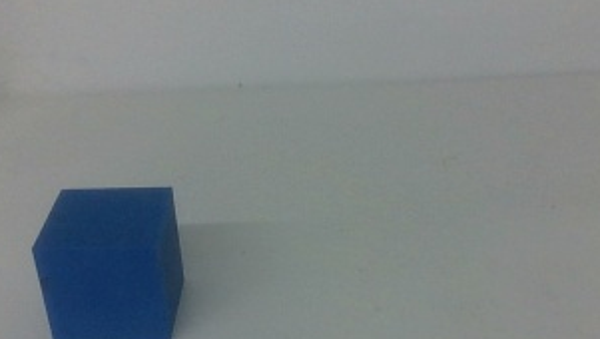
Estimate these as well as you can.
The camera is separated from the spot at (351, 32) by 62.1 centimeters.
The camera is separated from the spot at (453, 258) by 43.9 centimeters.
The range from the camera to the spot at (521, 58) is 63.0 centimeters.
The spot at (284, 38) appears at a camera distance of 62.2 centimeters.
The depth of the spot at (270, 176) is 52.6 centimeters.
Measured from the camera, the spot at (110, 80) is 63.5 centimeters away.
The range from the camera to the spot at (587, 110) is 59.1 centimeters.
The spot at (270, 176) lies at a distance from the spot at (453, 258) of about 13.2 centimeters.
